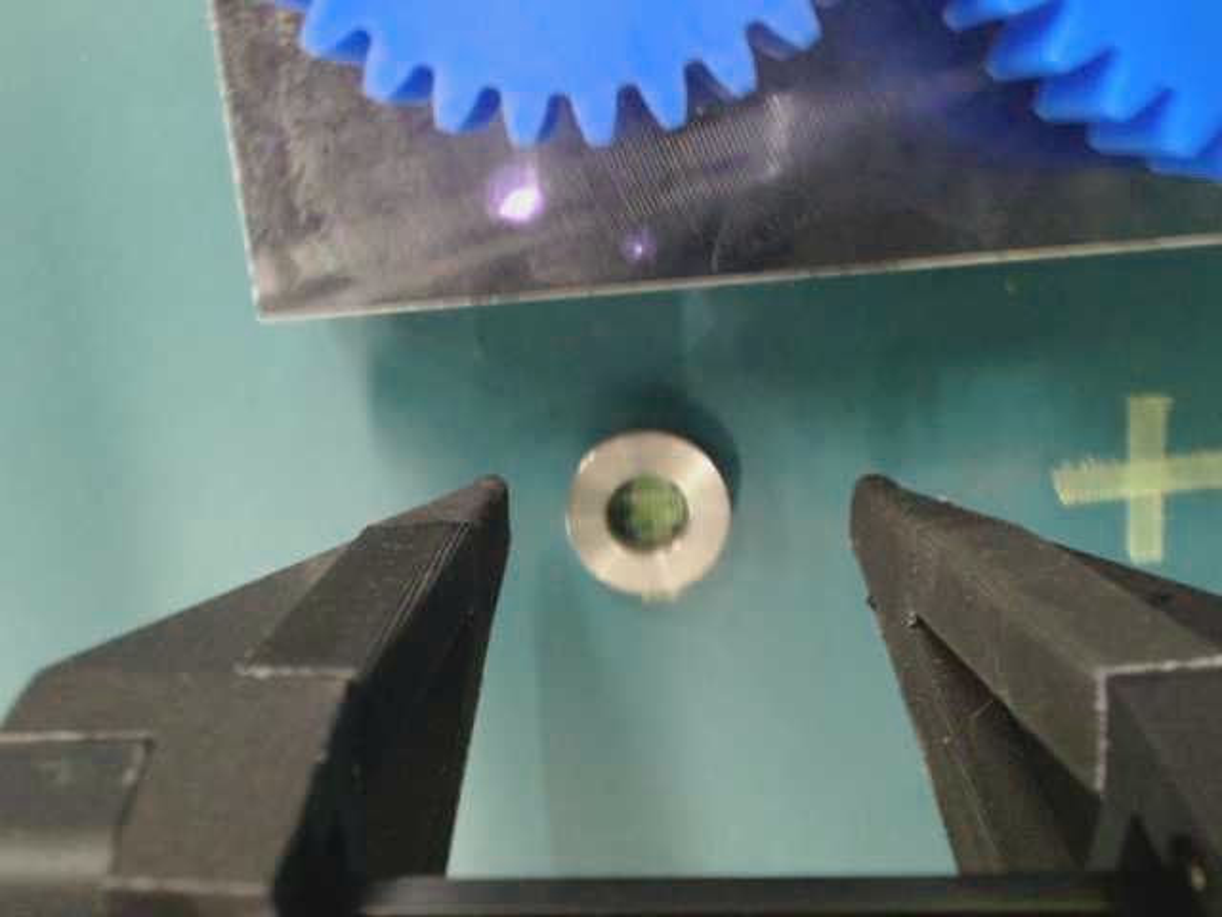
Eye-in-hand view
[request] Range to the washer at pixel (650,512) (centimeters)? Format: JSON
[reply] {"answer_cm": 18.3}
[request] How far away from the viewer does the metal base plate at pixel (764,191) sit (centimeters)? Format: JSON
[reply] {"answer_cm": 14.8}
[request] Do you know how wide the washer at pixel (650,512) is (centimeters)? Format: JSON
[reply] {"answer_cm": 2.4}
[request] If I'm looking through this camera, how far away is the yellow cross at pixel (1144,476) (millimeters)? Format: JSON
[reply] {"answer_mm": 180}
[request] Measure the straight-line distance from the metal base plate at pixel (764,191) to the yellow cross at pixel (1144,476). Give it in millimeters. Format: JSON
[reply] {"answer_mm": 76}
